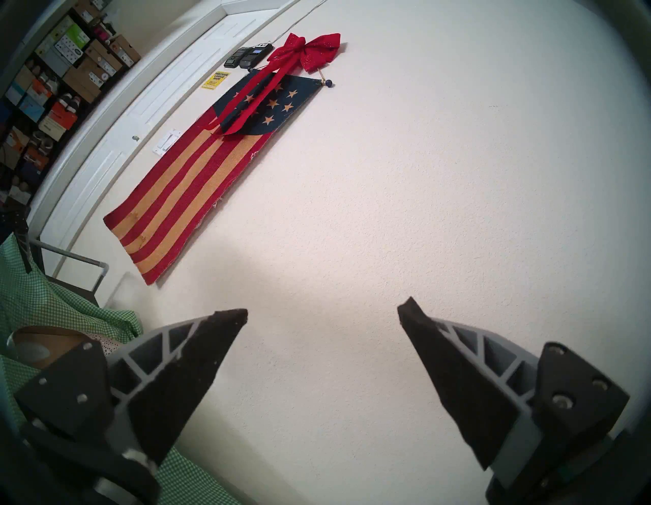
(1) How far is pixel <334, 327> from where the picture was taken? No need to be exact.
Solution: 0.42 m.
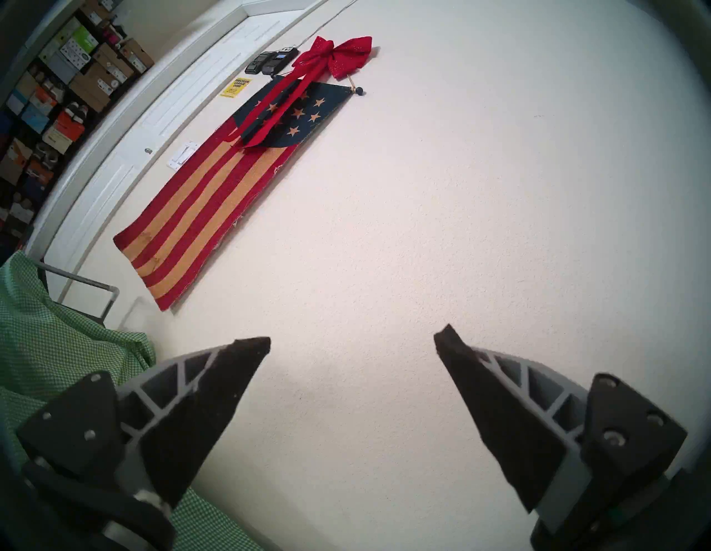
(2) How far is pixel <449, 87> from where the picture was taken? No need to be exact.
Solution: 0.59 m.
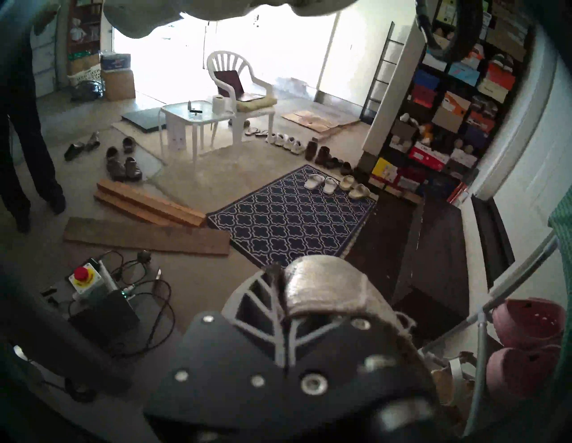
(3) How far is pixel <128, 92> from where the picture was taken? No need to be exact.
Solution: 2.55 m.
